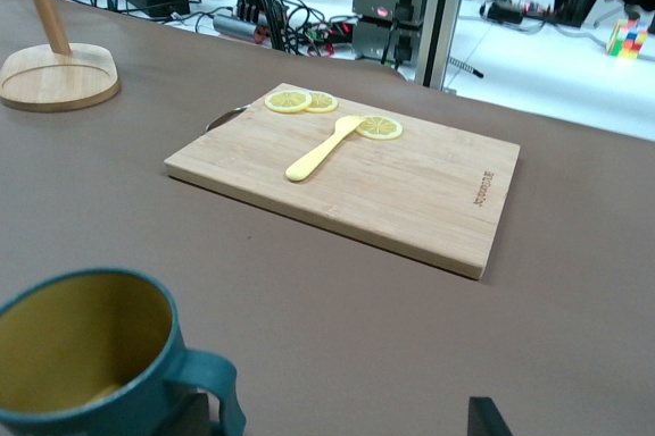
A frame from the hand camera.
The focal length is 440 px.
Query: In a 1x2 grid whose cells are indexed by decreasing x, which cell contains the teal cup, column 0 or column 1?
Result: Column 1
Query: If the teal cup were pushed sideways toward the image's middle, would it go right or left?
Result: Right
